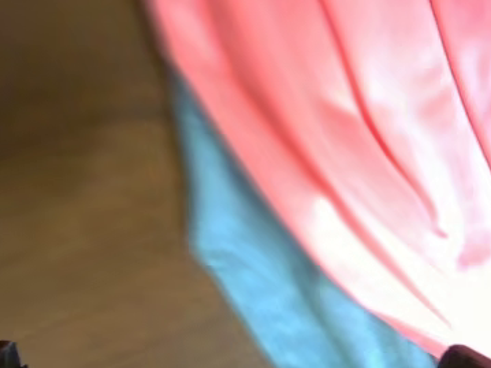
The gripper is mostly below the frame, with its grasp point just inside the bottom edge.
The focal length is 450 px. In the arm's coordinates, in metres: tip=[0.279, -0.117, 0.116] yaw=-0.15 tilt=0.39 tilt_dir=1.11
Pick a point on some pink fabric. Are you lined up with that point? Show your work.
Pink fabric: at (434, 93)
Going straight down, the gripper lands at: (197, 260)
Error right in the picture ≈ 0.101 m
Error up in the picture ≈ 0.079 m
Picture right, in the arm's axes = (cos(yaw), sin(yaw)) = (cos(-0.15), sin(-0.15)) = (0.989, -0.149)
Picture up, in the arm's axes = (-sin(yaw), cos(yaw)) = (0.149, 0.989)
Move = error right × picture right + error up × picture up = 0.101 × (0.989, -0.149) + 0.079 × (0.149, 0.989) = (0.112, 0.063) m
Target = tip + move = (0.279, -0.117) + (0.112, 0.063) = (0.391, -0.054) m
Distance to move = √(0.112² + 0.063²) = 0.129 m
Lined up (within 0.02 m)? 0.129 ≥ 0.02, so no
